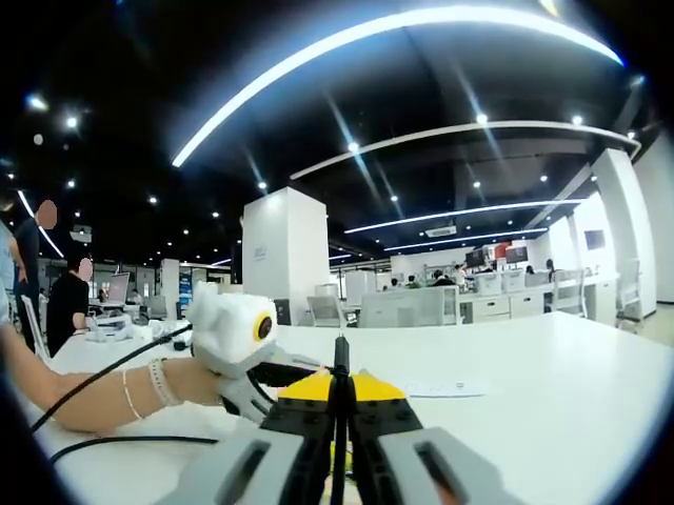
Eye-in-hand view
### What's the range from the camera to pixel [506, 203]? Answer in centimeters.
It's roughly 407.9 cm from the lens.

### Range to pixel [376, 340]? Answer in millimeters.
It's roughly 737 mm from the lens.

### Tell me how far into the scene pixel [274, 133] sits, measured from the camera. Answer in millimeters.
Estimated at 2380 mm.

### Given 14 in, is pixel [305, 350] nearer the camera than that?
No

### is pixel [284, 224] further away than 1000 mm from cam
Yes

